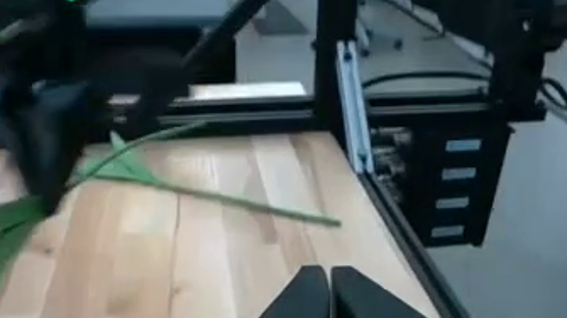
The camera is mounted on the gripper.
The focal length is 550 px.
> quick q: pixel (95,271) farther from cam than pixel (342,80)? Write 1 for yes and 0 for no.
0
> Pixel (518,227) and pixel (222,173): which is further from the camera?
pixel (518,227)
> Ranking pixel (46,88) and pixel (540,141) by distance from the camera, which comes out farther?
pixel (540,141)
> Less than 32 cm from the camera: is that where pixel (539,109) is? Write 1 for yes and 0 for no.
0
> Pixel (342,80) from pixel (518,227), distance?
roughly 173.2 cm
